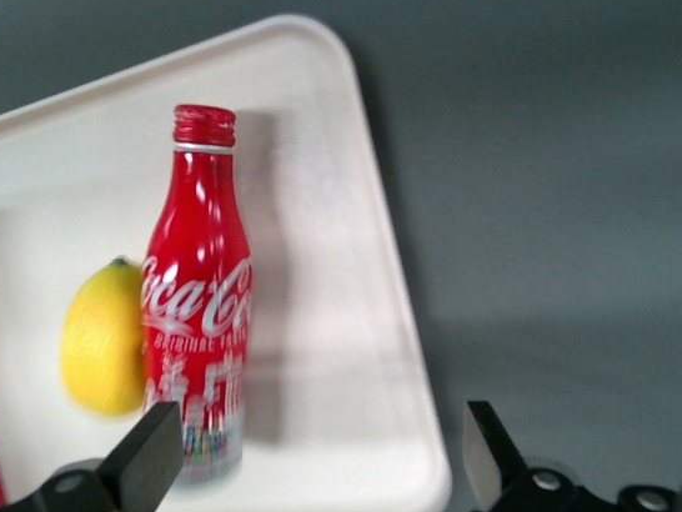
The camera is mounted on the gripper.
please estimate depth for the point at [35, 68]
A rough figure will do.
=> It's 28 cm away.
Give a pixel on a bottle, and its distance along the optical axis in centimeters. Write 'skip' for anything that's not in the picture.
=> [197, 345], 23 cm
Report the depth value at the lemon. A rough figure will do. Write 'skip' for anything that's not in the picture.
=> About 24 cm from the camera.
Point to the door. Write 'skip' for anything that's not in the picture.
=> skip
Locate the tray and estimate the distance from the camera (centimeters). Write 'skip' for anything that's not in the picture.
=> [355, 357], 27 cm
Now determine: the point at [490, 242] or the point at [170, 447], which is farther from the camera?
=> It would be the point at [490, 242].
